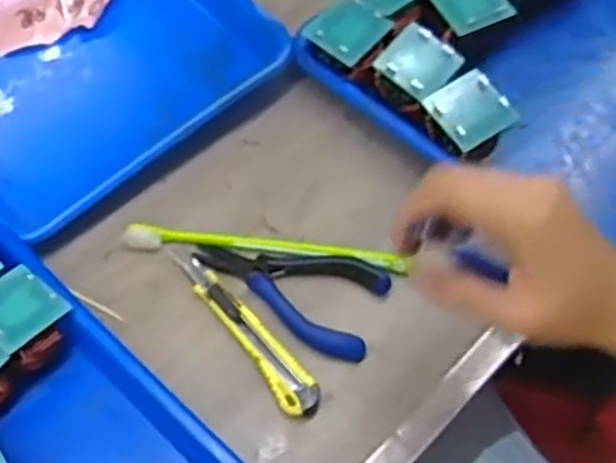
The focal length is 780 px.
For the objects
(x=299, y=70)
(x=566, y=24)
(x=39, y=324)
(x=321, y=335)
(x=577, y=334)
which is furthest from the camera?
(x=566, y=24)

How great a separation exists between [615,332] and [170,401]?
0.233 metres

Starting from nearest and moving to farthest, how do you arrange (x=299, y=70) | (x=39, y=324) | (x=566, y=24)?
(x=39, y=324) → (x=299, y=70) → (x=566, y=24)

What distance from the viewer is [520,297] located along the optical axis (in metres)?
0.345

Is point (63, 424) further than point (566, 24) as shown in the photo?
No

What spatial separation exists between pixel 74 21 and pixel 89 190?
0.170 m

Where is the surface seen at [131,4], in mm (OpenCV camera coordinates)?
(-141, -180, 624)

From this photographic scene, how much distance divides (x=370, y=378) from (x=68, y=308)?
18.8 centimetres

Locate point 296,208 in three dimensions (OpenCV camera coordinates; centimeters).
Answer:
(-0.9, -1.5, 54.2)

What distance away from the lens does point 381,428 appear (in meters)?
0.464

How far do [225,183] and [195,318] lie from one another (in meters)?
0.097

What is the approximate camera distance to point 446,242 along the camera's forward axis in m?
0.336

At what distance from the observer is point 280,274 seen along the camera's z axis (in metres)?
0.502

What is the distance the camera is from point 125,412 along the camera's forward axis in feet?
1.475

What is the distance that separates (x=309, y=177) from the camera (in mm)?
556

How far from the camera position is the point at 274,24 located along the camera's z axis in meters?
0.578

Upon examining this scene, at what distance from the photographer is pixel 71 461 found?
456 mm

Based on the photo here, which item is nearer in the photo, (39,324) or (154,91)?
(39,324)

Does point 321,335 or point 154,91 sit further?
point 154,91

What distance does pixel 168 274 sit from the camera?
1.651 ft

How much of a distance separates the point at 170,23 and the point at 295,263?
0.232 meters

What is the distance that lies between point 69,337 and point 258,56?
24.9cm

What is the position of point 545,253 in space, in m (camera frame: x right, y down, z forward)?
(0.101, 0.010, 0.347)
